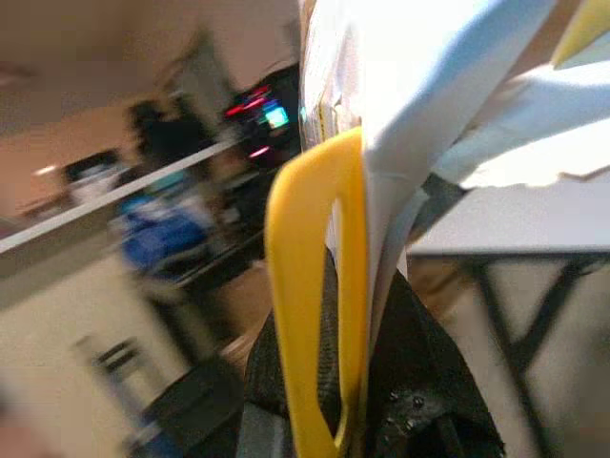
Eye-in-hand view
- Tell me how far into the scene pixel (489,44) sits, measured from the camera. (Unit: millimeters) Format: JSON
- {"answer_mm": 68}
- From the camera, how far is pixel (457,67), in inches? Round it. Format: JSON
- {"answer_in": 3}
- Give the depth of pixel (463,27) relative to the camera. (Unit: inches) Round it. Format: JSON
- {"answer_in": 3}
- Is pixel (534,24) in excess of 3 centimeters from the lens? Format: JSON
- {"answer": true}
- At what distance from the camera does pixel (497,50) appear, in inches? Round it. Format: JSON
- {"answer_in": 3}
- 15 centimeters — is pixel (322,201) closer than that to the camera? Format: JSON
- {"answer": true}
